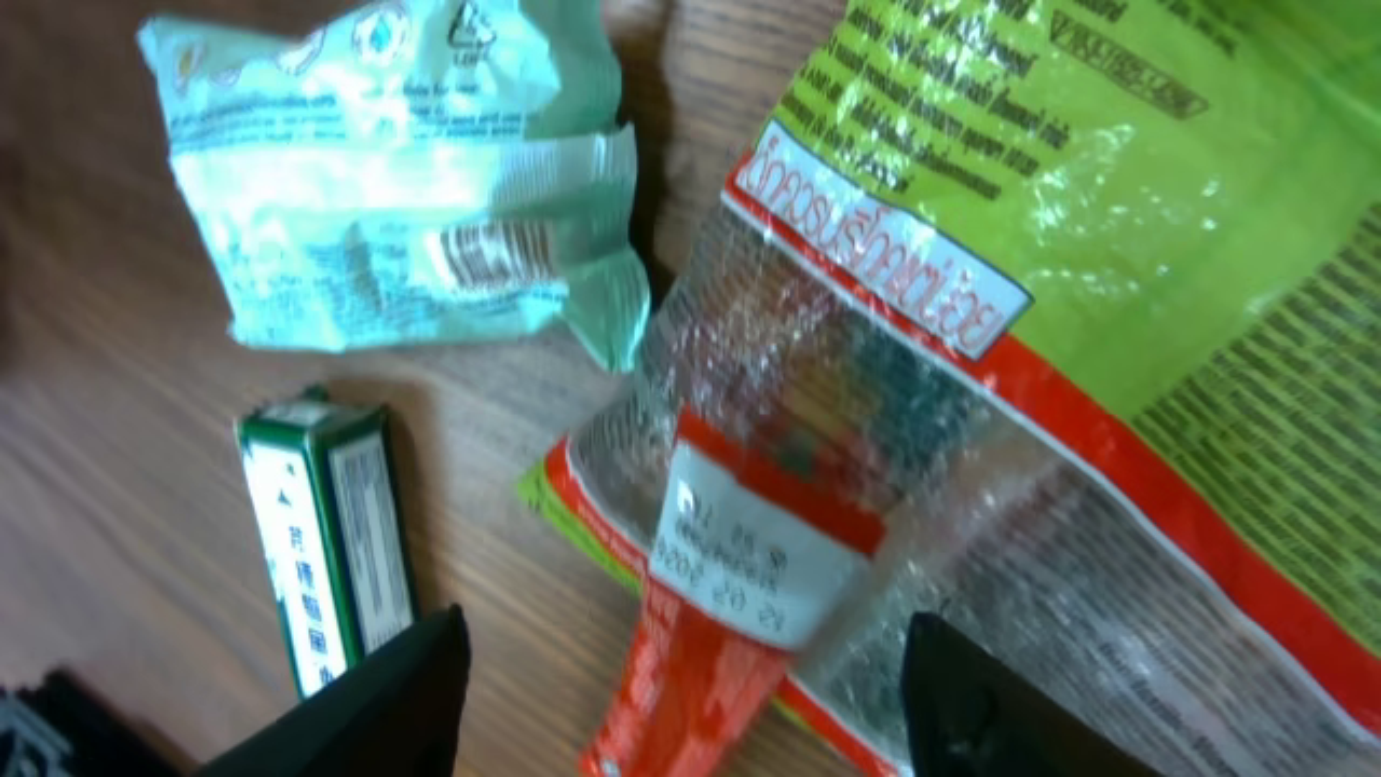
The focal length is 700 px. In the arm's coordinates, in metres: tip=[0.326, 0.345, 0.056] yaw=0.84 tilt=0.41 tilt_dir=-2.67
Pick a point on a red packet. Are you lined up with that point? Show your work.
Red packet: pixel (764, 547)
Going straight down, the gripper lands at: (739, 558)
Offset right in the picture ≈ 0.004 m
Offset up in the picture ≈ 0.003 m
Picture right, in the arm's axes = (cos(yaw), sin(yaw)) = (cos(0.84), sin(0.84)) = (0.667, 0.745)
Picture up, in the arm's axes = (-sin(yaw), cos(yaw)) = (-0.745, 0.667)
Move = offset right × picture right + offset up × picture up = 0.004 × (0.667, 0.745) + 0.003 × (-0.745, 0.667) = (0.000, 0.005) m
Target = tip + move = (0.326, 0.345) + (0.000, 0.005) = (0.326, 0.350) m
Length of the move = √(0.000² + 0.005²) = 0.005 m
Lined up (within 0.02 m)? 0.005 < 0.02, so yes
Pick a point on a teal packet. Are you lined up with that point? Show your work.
Teal packet: pixel (404, 160)
Going straight down, the gripper lands at: (739, 558)
Offset right in the picture ≈ -0.069 m
Offset up in the picture ≈ 0.064 m
Picture right, in the arm's axes = (cos(yaw), sin(yaw)) = (cos(0.84), sin(0.84)) = (0.667, 0.745)
Picture up, in the arm's axes = (-sin(yaw), cos(yaw)) = (-0.745, 0.667)
Move = offset right × picture right + offset up × picture up = -0.069 × (0.667, 0.745) + 0.064 × (-0.745, 0.667) = (-0.094, -0.009) m
Target = tip + move = (0.326, 0.345) + (-0.094, -0.009) = (0.232, 0.336) m
Length of the move = √((-0.094)² + (-0.009)²) = 0.094 m
Lined up (within 0.02 m)? 0.094 ≥ 0.02, so no
